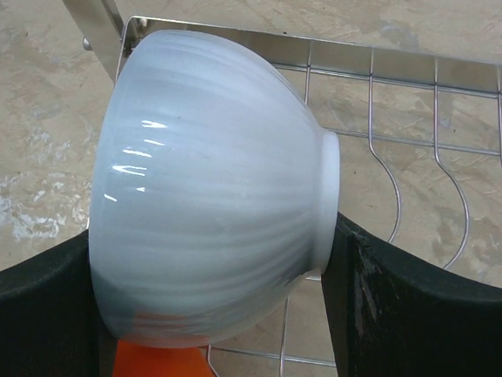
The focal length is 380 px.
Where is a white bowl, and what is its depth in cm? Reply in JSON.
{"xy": [215, 190], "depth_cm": 9.5}
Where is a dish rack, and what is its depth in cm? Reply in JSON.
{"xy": [323, 59], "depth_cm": 21.7}
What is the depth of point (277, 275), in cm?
10.8
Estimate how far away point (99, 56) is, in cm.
21.0
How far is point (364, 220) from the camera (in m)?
0.252
